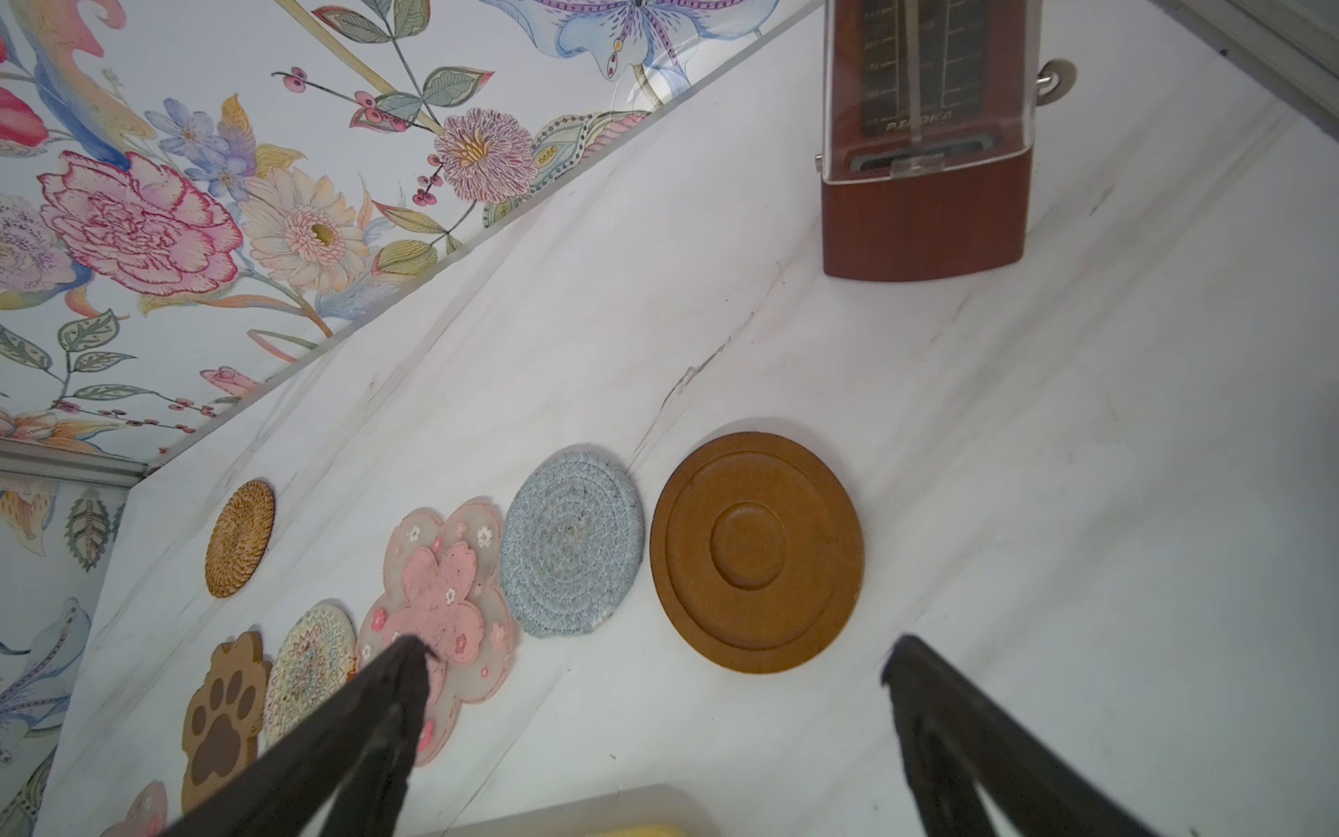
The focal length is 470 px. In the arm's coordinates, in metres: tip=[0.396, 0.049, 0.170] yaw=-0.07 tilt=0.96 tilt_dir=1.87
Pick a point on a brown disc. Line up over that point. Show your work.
Brown disc: pixel (757, 552)
Going straight down, the gripper lands at: (793, 633)
Error right in the picture ≈ -0.014 m
Error up in the picture ≈ 0.035 m
Picture right, in the arm's axes = (cos(yaw), sin(yaw)) = (cos(-0.07), sin(-0.07)) = (0.998, -0.070)
Picture up, in the arm's axes = (-sin(yaw), cos(yaw)) = (0.070, 0.998)
Move = error right · picture right + error up · picture up = -0.014 · (0.998, -0.070) + 0.035 · (0.070, 0.998) = (-0.012, 0.036) m
Target = tip + move = (0.396, 0.049) + (-0.012, 0.036) = (0.384, 0.085) m
Length of the move = √((-0.012)² + 0.036²) = 0.038 m
Lined up before moving (within 0.02 m)? 0.038 ≥ 0.02, so no
